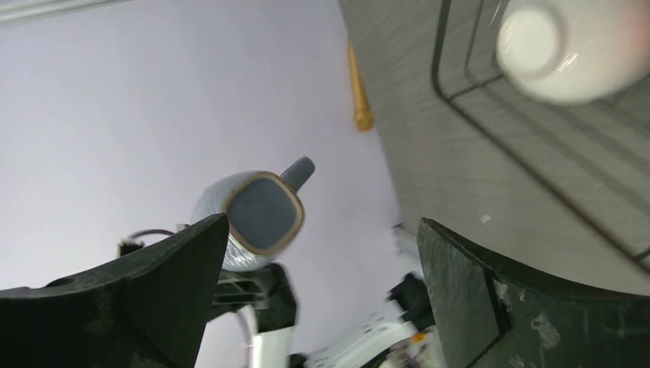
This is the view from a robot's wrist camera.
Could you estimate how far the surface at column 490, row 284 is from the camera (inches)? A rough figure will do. Approximately 3in
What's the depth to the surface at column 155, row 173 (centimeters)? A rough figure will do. Approximately 75cm
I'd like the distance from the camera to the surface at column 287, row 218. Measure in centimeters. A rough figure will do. Approximately 18cm
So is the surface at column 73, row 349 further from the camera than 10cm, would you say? No
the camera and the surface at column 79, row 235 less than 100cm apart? Yes
